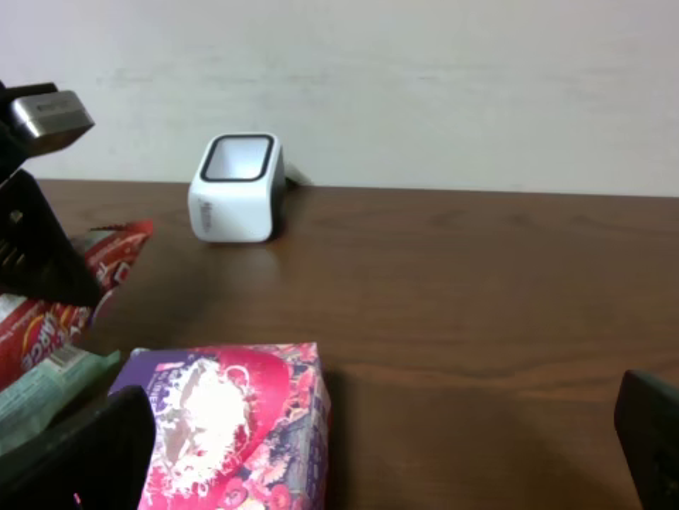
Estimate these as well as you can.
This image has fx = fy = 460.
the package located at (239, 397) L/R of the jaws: Left.
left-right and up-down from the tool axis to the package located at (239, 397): 2.8 inches left; 3.8 inches down.
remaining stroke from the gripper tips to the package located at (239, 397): 4.5 inches.
